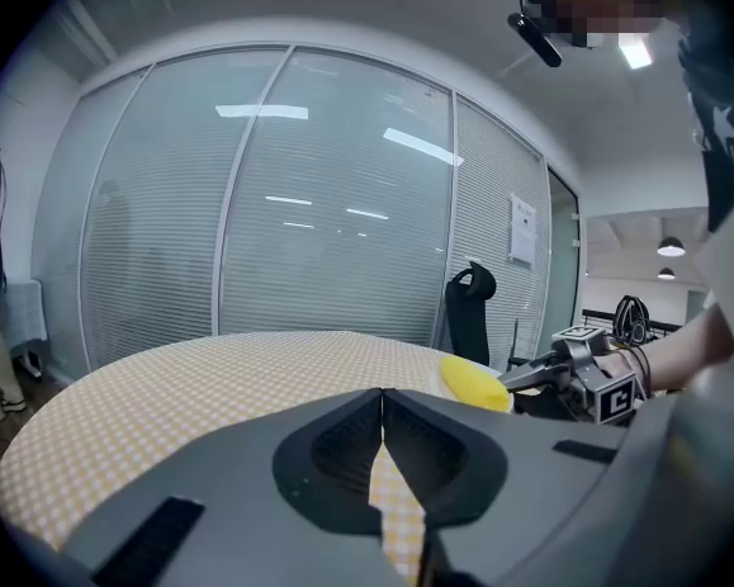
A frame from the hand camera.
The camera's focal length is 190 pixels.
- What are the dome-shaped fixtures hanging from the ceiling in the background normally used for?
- Lighting a room
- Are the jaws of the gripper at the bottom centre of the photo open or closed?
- The jaws of the gripper appear to be closed, with their tips together.
- Is the surface at (279, 408) at a shallower depth than the surface at (256, 270)? Return a boolean.
- True
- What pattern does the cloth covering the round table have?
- The cloth has a yellow and white checked pattern.
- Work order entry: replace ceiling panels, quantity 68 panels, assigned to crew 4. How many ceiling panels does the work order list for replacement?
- The work order lists 68 ceiling panels for replacement.
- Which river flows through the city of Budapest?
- The Danube flows through Budapest.
- How far does the surface at (213, 204) lie from the point of view of this shot?
- 65.8 centimetres
- I'd like to know which is nearer the camera: the spot at (470, 309) or the surface at (463, 156).
- The spot at (470, 309)
- Is the surface at (297, 273) in excess of 100 centimetres from the lens? Return a boolean.
- False
